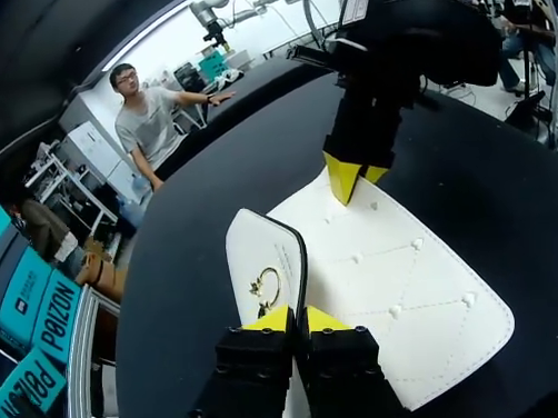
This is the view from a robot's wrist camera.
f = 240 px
From the viewpoint of this photo, point (466,357) is 0.062 metres away.
Along the camera's viewing axis, point (227,290) is 0.247 metres out.
The vector from point (356,169) to point (466,357) has a length of 0.142 metres.
